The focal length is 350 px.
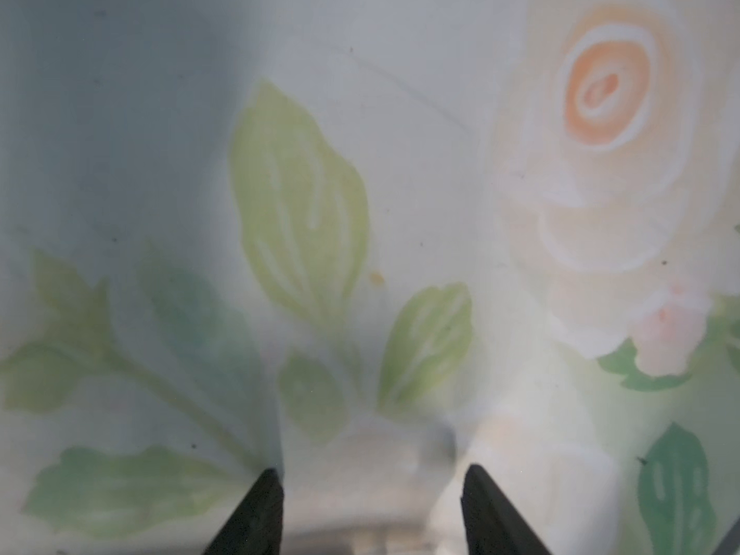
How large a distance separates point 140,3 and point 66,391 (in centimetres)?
8.6

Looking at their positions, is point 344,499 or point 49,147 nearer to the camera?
point 49,147

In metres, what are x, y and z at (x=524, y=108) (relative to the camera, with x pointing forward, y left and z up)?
(0.083, -0.036, 0.037)

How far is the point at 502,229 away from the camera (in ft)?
0.29

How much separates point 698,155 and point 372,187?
0.08 metres

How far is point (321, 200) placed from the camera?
0.273 feet

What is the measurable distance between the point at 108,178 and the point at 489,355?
10.1 centimetres

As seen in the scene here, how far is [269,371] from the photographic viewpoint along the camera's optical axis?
0.09 m

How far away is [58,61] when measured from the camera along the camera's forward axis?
7.1 cm

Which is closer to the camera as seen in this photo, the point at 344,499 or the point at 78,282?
the point at 78,282

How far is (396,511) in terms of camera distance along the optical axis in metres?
0.10

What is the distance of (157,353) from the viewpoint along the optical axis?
87 mm

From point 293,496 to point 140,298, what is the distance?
6.5cm

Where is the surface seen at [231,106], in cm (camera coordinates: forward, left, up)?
(7.7, 3.1, 3.5)

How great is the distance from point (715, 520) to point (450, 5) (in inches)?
6.61

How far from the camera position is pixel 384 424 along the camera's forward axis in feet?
0.32

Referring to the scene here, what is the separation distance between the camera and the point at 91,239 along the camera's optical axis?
0.08 metres

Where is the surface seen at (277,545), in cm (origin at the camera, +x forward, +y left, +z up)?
(8.9, 2.4, -6.4)

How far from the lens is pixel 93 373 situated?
8.6cm

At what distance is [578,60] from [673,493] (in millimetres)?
125
